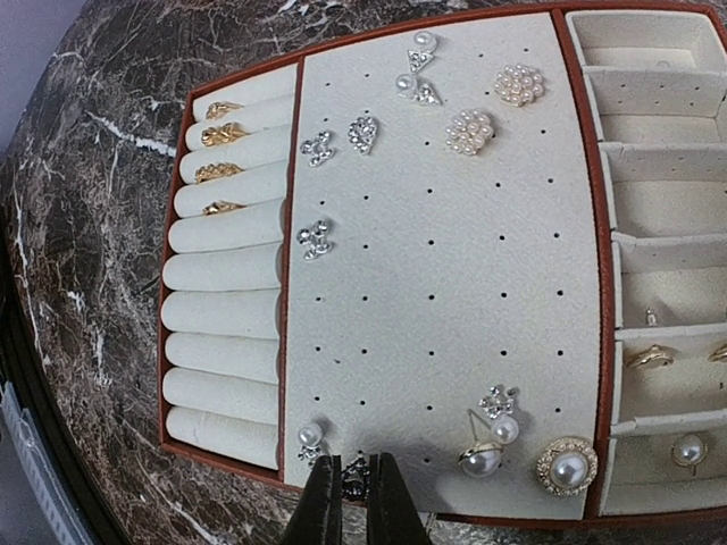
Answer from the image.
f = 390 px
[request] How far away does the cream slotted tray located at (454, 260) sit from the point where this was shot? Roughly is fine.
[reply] approx. 10 centimeters
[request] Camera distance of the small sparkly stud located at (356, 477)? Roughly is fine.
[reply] approx. 9 centimeters
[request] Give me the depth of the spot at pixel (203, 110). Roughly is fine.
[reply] approx. 15 centimeters
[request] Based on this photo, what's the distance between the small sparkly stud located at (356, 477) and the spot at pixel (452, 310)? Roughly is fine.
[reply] approx. 5 centimeters
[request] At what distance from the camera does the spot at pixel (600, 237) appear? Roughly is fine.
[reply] approx. 8 centimeters
